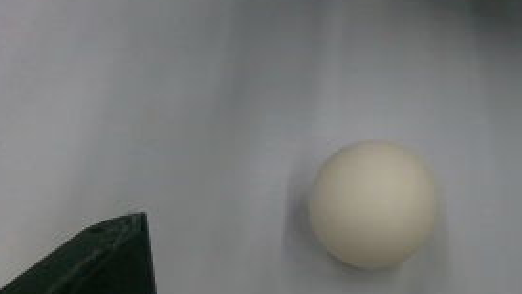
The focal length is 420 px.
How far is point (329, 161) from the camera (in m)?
0.127
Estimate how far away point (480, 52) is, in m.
0.186
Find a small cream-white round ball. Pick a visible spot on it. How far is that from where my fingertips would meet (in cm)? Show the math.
Where the fingertips would meet: at (354, 228), depth ~ 11.4 cm
Small cream-white round ball: at (373, 203), depth ~ 11.7 cm
Ahead = object depth - fingertip depth = 11.7 - 11.4 = 0.3 cm
Right of the fingertips ~ 0.6 cm
Down from the fingertips ~ -0.7 cm
Straight-line distance = sqrt(ahead**2 + right**2 + down**2) = sqrt(0.3**2 + 0.6**2 + (-0.7)**2) = 1.0 cm
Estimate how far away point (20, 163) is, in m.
0.161
